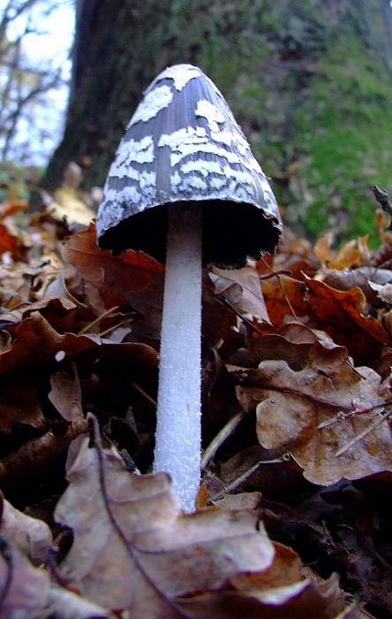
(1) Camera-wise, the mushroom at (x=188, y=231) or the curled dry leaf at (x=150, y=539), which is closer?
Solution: The curled dry leaf.
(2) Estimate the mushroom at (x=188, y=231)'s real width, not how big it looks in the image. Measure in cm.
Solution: ~5.6 cm.
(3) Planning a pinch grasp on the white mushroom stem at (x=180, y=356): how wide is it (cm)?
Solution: ~1.2 cm.
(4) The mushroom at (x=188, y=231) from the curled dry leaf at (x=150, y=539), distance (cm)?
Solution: ~11.0 cm.
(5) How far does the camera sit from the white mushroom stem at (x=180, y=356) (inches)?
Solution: ~11.3 in.
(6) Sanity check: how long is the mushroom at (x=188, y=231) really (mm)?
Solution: ~138 mm.
